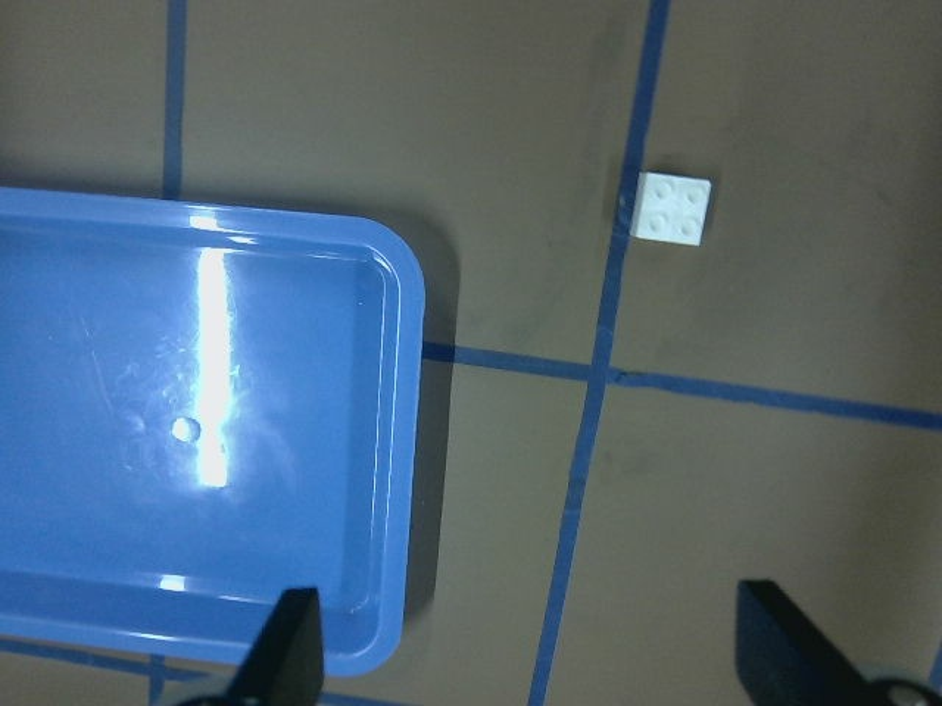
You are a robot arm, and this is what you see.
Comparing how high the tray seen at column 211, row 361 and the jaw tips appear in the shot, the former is higher.
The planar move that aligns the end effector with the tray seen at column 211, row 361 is 16.4 cm left and 2.7 cm up.
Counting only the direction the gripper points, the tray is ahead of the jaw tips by 23.9 cm.
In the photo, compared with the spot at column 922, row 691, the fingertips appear higher.
